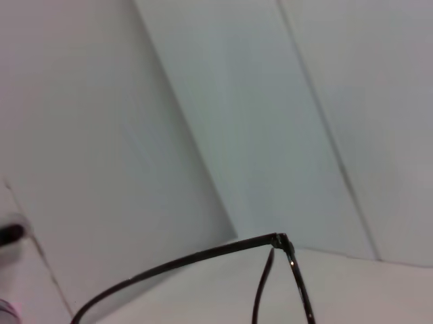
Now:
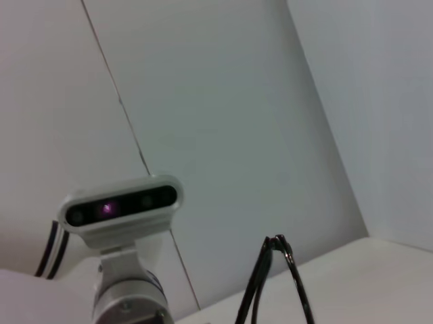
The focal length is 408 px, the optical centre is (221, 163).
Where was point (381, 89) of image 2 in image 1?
[236, 111]
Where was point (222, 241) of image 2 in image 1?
[108, 265]
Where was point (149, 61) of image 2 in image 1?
[14, 94]
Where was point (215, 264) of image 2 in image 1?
[102, 289]
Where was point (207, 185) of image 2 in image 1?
[87, 212]
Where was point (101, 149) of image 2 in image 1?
out of view
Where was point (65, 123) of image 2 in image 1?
out of view
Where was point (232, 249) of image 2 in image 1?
[118, 271]
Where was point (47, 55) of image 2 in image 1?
out of view
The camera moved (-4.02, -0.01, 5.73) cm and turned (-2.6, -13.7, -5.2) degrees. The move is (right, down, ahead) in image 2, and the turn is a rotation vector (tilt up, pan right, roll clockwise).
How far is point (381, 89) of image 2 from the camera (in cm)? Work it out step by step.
In image 1: (236, 111)
Lens distortion: small
Without the rotation = (236, 111) rotated by (2.6, 13.7, 5.2) degrees = (343, 96)
Disparity in x = 343 − 381 = -38 px
Pixels from centre = 343 − 221 = 122 px
Depth = (focal length × move right − pixels from centre × move ahead) ÷ disparity = (408 × (-4.02) − 122 × 5.73) ÷ (-38) = (-1640.16 − 699.06) ÷ (-38) = -2339.22 ÷ (-38) = 61.6 cm
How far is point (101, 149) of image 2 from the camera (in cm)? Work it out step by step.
In image 1: out of view, so can't triangulate
Depth ≈ 67.7 cm
